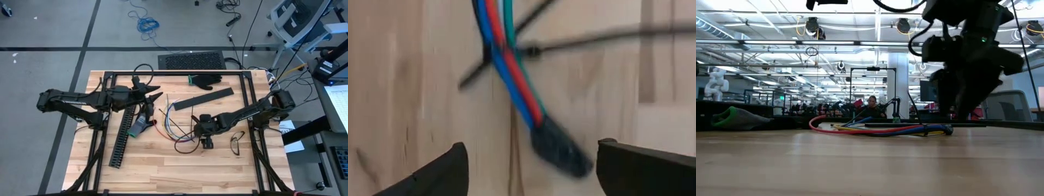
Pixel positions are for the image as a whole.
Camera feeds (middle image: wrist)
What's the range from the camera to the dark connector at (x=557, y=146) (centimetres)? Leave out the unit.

13.6

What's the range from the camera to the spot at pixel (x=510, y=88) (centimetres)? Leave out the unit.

13.7

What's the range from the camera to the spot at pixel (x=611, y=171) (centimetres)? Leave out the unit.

9.4

